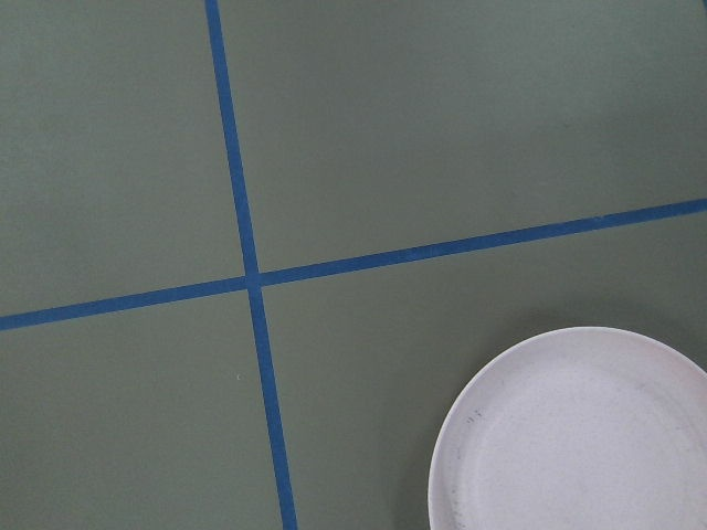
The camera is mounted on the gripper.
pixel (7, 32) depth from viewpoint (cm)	40.2
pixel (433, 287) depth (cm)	38.4
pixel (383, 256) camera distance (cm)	38.6
